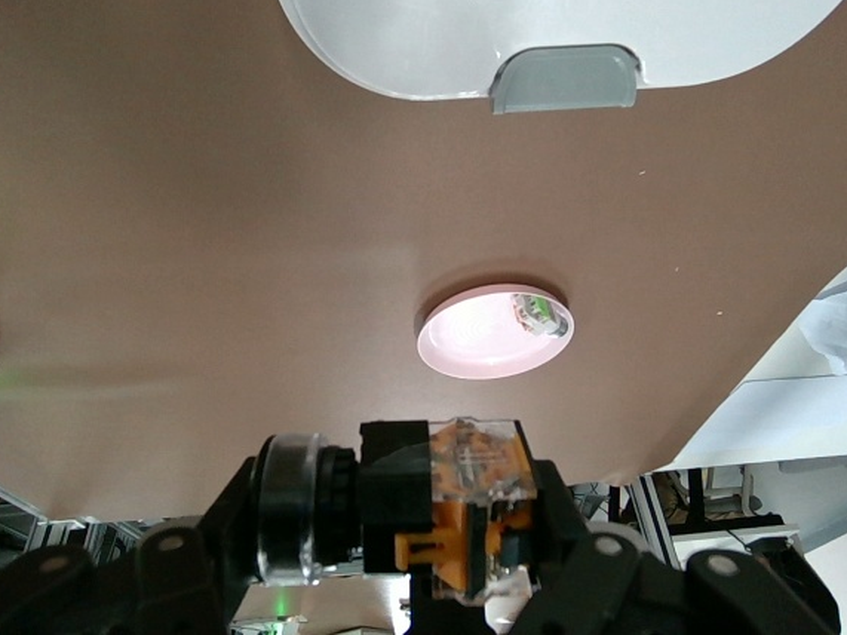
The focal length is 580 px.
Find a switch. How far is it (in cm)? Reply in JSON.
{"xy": [469, 494], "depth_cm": 12.5}
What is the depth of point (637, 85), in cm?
25.1
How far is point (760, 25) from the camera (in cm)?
23.9
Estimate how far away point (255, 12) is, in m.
0.36
